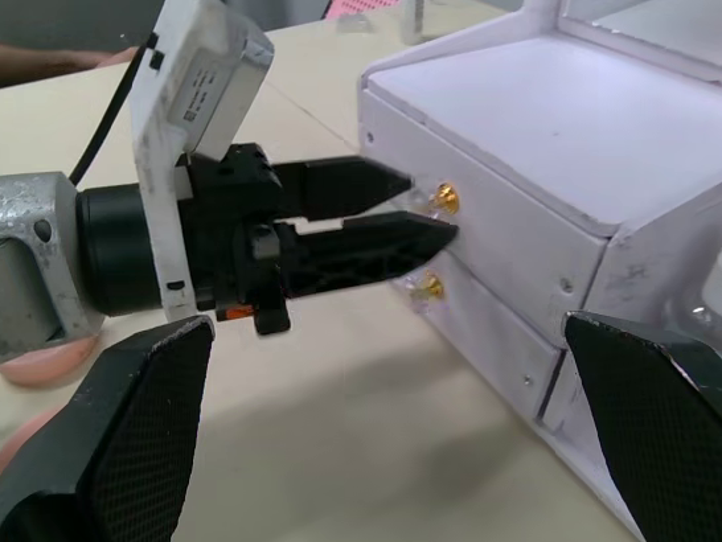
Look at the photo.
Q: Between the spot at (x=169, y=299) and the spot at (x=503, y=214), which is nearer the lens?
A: the spot at (x=169, y=299)
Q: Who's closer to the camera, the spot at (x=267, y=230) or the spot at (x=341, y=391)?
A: the spot at (x=267, y=230)
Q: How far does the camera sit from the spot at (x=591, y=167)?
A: 188 mm
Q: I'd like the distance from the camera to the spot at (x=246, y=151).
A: 189 mm
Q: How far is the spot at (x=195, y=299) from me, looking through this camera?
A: 174 mm
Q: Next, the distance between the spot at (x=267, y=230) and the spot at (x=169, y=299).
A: 40 mm
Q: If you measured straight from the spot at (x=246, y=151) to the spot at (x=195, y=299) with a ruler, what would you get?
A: 57 mm
